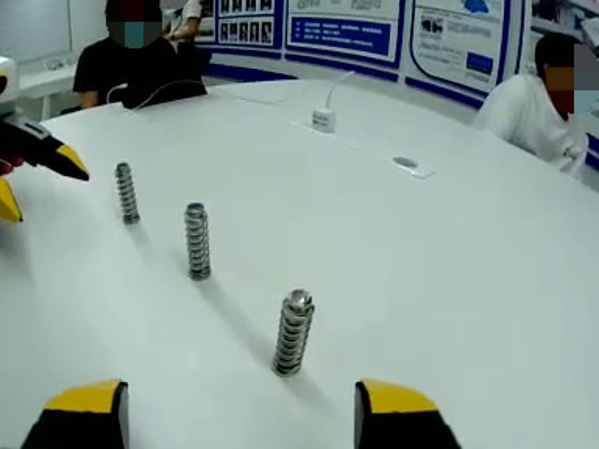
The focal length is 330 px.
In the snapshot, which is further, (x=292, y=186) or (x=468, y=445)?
(x=292, y=186)

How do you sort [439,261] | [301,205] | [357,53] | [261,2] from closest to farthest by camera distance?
[439,261]
[301,205]
[357,53]
[261,2]

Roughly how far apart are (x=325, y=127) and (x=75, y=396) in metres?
0.543

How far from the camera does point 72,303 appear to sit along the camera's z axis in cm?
18.8

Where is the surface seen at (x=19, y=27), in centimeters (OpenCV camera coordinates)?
(-319.7, -247.5, 232.5)

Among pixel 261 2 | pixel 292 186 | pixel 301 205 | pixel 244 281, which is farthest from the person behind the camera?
pixel 261 2

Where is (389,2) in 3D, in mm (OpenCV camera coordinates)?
(692, -1524, 1859)

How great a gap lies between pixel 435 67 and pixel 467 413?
219.8 cm

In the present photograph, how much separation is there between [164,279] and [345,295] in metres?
0.133

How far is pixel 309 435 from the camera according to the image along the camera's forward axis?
143 millimetres

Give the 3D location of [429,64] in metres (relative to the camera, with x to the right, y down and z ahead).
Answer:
(0.899, -1.039, 1.883)

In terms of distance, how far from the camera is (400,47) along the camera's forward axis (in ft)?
6.482

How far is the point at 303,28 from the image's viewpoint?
2.466 metres

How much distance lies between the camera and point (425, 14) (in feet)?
5.677

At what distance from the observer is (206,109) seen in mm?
655

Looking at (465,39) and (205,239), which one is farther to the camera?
(465,39)

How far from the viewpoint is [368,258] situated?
0.277 meters

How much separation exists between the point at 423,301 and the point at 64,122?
30.14 inches

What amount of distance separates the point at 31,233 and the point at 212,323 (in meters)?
0.219

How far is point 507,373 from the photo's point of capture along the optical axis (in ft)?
0.599

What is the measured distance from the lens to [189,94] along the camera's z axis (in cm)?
77.2

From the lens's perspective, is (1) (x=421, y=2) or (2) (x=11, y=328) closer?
(2) (x=11, y=328)

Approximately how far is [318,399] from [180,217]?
0.691 ft
